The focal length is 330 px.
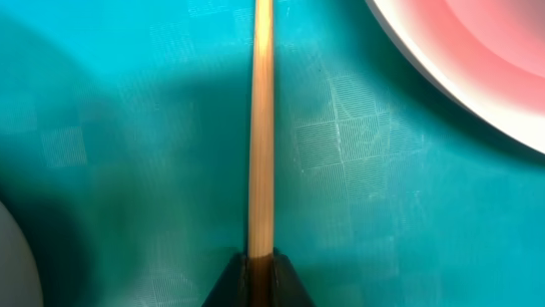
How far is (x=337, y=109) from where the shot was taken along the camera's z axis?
0.325ft

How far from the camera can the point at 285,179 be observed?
0.10 m

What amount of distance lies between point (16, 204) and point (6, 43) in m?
0.05

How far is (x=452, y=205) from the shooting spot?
10.3 cm

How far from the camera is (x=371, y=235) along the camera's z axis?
0.10 metres

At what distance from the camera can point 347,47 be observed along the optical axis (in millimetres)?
98

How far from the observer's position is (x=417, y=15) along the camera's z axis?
7.9 cm

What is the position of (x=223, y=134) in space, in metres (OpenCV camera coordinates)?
(-0.015, -0.006, 0.098)

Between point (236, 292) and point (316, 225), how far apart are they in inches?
1.52

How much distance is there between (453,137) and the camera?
10.1cm

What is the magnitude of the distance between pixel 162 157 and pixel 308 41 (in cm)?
5.6

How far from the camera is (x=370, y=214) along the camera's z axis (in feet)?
0.33

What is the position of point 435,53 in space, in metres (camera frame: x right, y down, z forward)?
(0.038, -0.024, 0.078)

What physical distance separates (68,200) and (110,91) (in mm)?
36

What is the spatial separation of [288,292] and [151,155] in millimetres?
57

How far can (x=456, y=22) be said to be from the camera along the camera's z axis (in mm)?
93

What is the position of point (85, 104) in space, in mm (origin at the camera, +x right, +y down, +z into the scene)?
(-56, -15, 95)

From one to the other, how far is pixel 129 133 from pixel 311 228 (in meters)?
0.06
